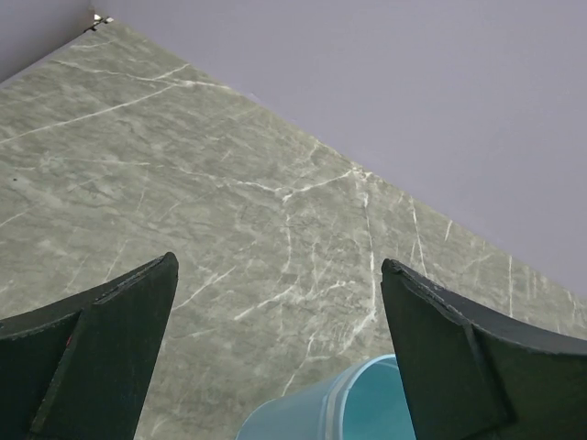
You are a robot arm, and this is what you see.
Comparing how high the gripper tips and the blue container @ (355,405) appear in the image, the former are higher.
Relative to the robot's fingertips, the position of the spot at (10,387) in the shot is lower.
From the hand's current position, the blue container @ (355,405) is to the right.
